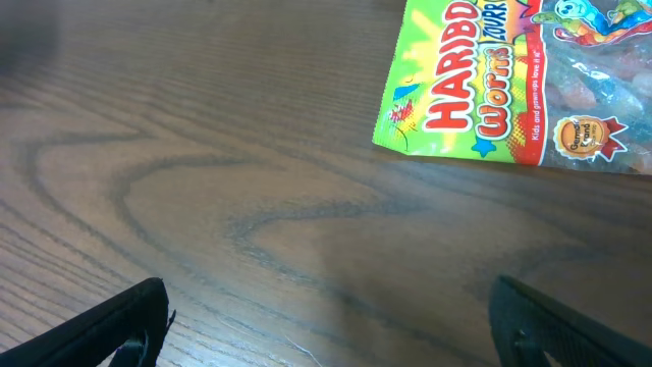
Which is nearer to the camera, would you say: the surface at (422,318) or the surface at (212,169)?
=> The surface at (422,318)
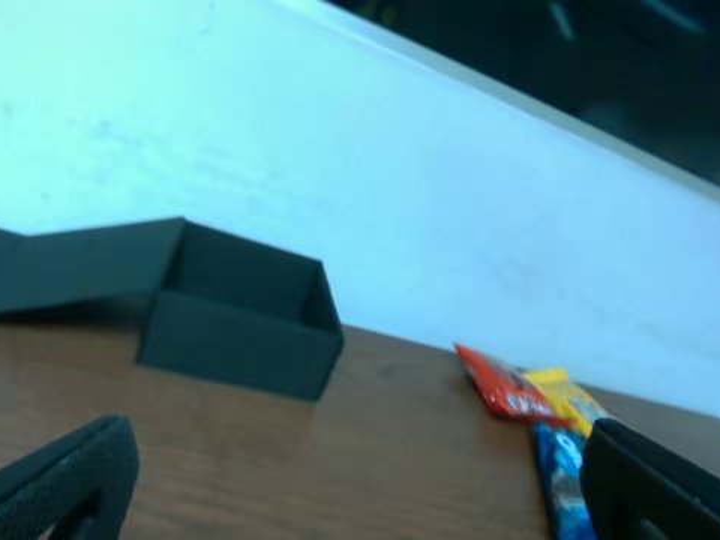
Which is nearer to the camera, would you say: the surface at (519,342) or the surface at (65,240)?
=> The surface at (65,240)
